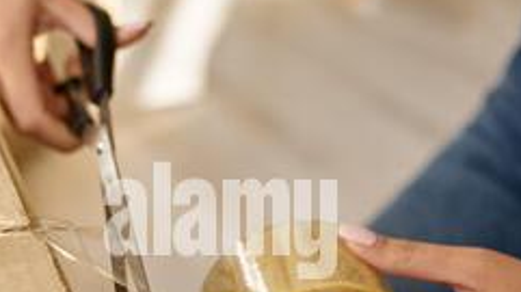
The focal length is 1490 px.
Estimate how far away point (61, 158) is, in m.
0.82
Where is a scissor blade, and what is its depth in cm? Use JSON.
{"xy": [122, 206], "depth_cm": 70.9}
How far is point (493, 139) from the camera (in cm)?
104.0
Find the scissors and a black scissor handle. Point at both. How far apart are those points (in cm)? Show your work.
Scissors: pixel (102, 143), depth ≈ 75.7 cm
Black scissor handle: pixel (100, 57), depth ≈ 79.7 cm
Difference in the image plane ≈ 4.9 cm
Depth difference = 79.7 - 75.7 = 4.0 cm
Distance = sqrt(difference in the image plane^2 + depth difference^2) = sqrt(4.9^2 + 4.0^2) = 6.3 cm
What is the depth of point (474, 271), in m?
0.73
